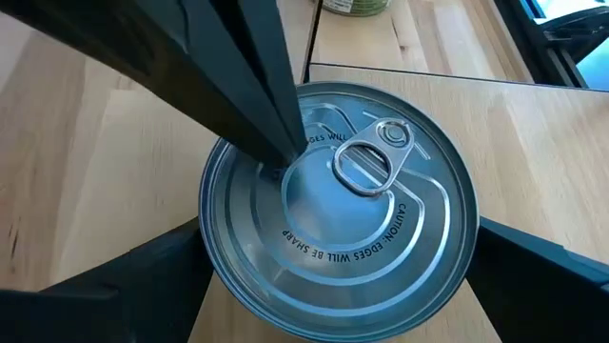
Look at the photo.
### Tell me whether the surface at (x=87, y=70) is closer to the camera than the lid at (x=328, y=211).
No.

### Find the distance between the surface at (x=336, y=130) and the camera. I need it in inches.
Around 4.1 in.

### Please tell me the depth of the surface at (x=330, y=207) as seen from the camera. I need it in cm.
Around 9.3 cm.

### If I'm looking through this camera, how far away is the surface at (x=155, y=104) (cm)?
Around 19.1 cm.

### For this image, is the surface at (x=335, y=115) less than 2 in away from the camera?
No.

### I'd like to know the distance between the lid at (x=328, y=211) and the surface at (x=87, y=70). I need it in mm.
Around 194 mm.

